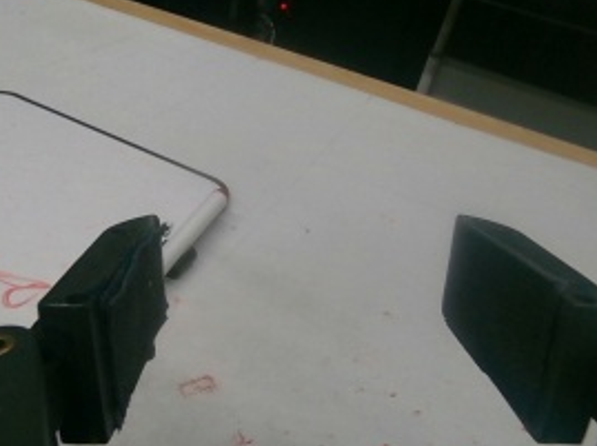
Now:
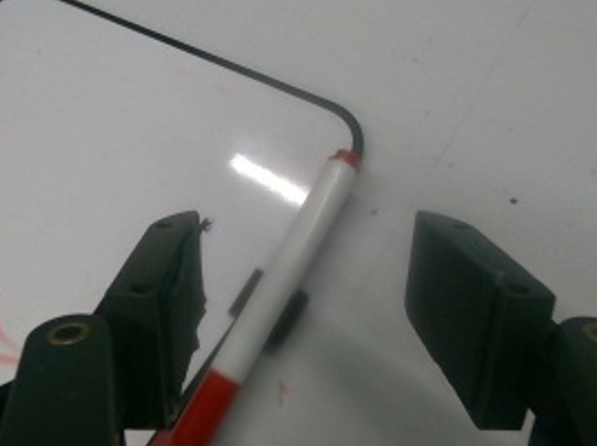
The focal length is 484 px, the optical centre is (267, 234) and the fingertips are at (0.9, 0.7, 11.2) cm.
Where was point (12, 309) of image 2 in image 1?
out of view
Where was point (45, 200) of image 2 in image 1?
[17, 197]
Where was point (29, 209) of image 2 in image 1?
[4, 200]
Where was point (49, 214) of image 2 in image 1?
[20, 204]
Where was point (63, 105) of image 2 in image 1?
[32, 153]
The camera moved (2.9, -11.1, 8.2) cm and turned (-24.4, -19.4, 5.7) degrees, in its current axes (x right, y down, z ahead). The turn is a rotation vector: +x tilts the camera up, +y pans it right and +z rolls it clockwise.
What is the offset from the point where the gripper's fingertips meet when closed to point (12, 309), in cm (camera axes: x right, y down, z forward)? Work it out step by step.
Same point in image 1: out of view, so can't triangulate
Estimated depth ~ 15.9 cm
Right of the camera = (x - centre x) * depth / focal length = (12 - 267) * 15.9 / 484 = -8.4 cm
Down from the camera = (y - centre y) * depth / focal length = (309 - 234) * 15.9 / 484 = 2.5 cm
Offset = (right, down, depth) - fingertips = (-8.4, 2.5, 15.9) - (0.9, 0.7, 11.2) = (-9.3, 1.8, 4.7) cm
Between the fingers? no
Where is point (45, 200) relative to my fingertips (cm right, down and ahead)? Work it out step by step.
Same point in image 1: (17, 197)
Lens distortion: small
Without the rotation = (17, 197) rotated by (24.4, 19.4, -5.7) degrees = (172, 3)
Shift in y = 3 - 200 = -197 px
Pixels from centre = 3 - 234 = -231 px
Depth = (focal length * move down - pixels from centre * move ahead) / shift = (484 * (-11.1) - (-231) * 8.2) / (-197) = (-5372.4 - (-1894.2)) / (-197) = -3478.2 / (-197) = 17.7 cm
Right of the camera = (x - centre x) * depth / focal length = (45 - 267) * 17.7 / 484 = -8.1 cm
Down from the camera = (y - centre y) * depth / focal length = (200 - 234) * 17.7 / 484 = -1.2 cm
Offset = (right, down, depth) - fingertips = (-8.1, -1.2, 17.7) - (0.9, 0.7, 11.2) = (-9.0, -1.9, 6.5) cm
Between the fingers? no
